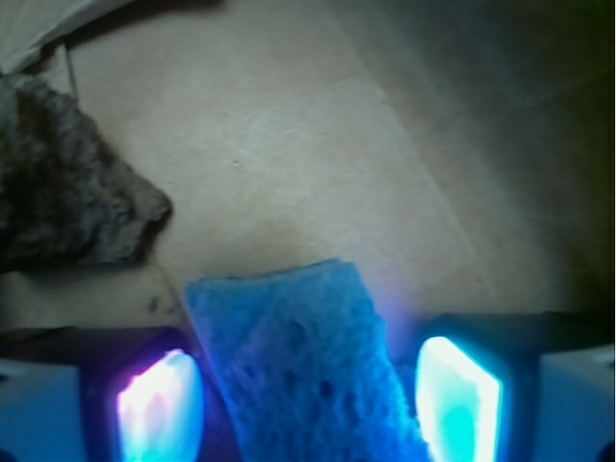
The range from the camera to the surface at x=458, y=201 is 6.9 centimetres.
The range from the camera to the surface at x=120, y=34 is 6.7 centimetres.
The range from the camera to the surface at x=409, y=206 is 6.9 centimetres.
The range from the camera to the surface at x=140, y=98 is 6.6 centimetres.
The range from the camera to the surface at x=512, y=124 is 6.5 centimetres.
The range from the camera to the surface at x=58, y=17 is 6.5 centimetres.
